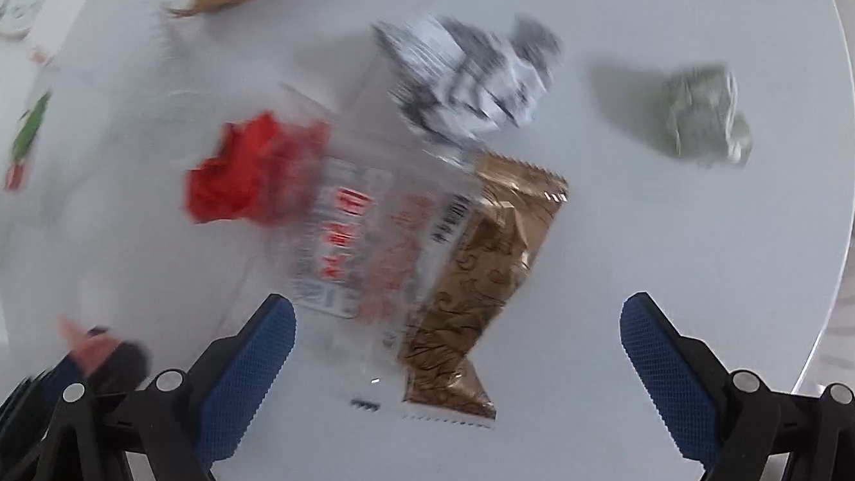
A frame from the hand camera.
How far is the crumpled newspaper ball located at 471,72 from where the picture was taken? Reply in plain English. The depth is 0.120 m.
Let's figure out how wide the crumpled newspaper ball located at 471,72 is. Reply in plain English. Around 0.053 m, I'd say.
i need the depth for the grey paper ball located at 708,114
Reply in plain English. Estimated at 0.115 m.
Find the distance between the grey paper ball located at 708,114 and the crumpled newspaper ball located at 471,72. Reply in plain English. Just about 0.082 m.
